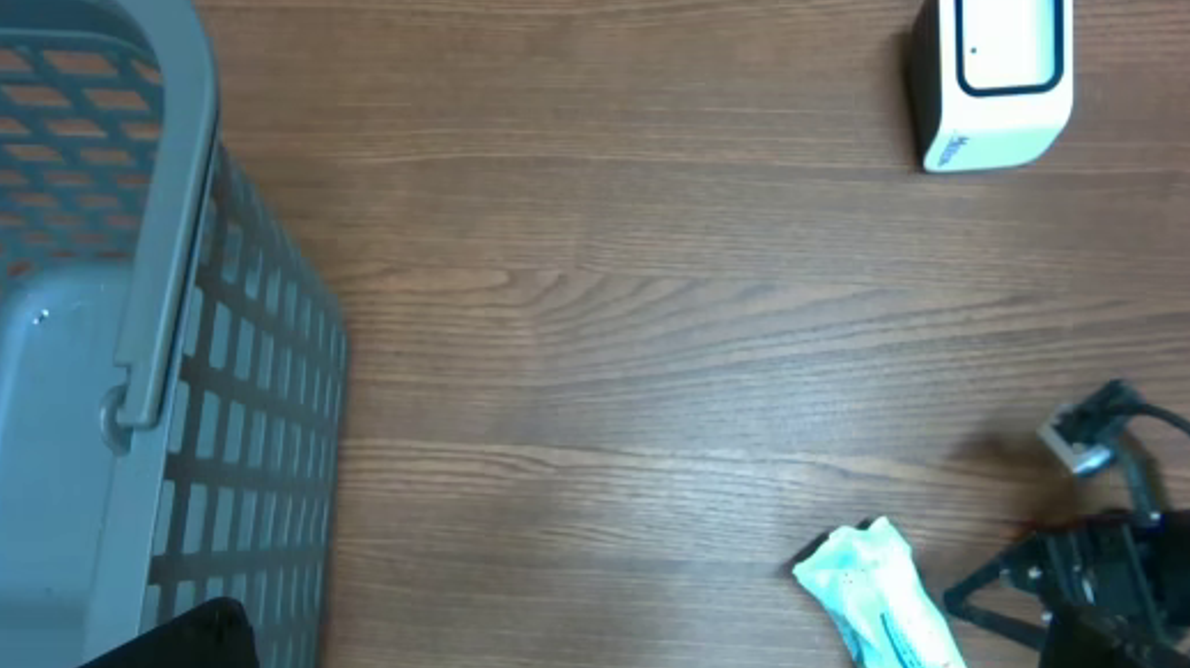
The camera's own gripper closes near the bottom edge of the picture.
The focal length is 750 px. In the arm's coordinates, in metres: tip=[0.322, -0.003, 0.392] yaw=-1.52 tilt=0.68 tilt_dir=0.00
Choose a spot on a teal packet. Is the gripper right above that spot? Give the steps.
Teal packet: at (858, 572)
Going straight down, the gripper lands at: (612, 567)
Error right in the image ~ 0.153 m
Error up in the image ~ -0.002 m
Image right, in the arm's axes = (cos(yaw), sin(yaw)) = (cos(-1.52), sin(-1.52)) = (0.051, -0.999)
Image up, in the arm's axes = (-sin(yaw), cos(yaw)) = (0.999, 0.051)
Move = error right * image right + error up * image up = 0.153 * (0.051, -0.999) + (-0.002) * (0.999, 0.051) = (0.006, -0.153) m
Goal = tip + move = (0.322, -0.003) + (0.006, -0.153) = (0.328, -0.156) m
Distance to move = sqrt(0.006**2 + (-0.153)**2) = 0.153 m
Lined up (within 0.02 m)? 0.153 >= 0.02, so no
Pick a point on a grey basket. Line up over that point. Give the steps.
Grey basket: at (122, 338)
Going straight down, the gripper lands at: (612, 567)
Error right in the image ~ -0.150 m
Error up in the image ~ 0.072 m
Image right, in the arm's axes = (cos(yaw), sin(yaw)) = (cos(-1.52), sin(-1.52)) = (0.051, -0.999)
Image up, in the arm's axes = (-sin(yaw), cos(yaw)) = (0.999, 0.051)
Move = error right * image right + error up * image up = -0.150 * (0.051, -0.999) + 0.072 * (0.999, 0.051) = (0.064, 0.154) m
Goal = tip + move = (0.322, -0.003) + (0.064, 0.154) = (0.386, 0.151) m
Distance to move = sqrt(0.064**2 + 0.154**2) = 0.167 m
Lined up before moving (within 0.02 m)? 0.167 >= 0.02, so no
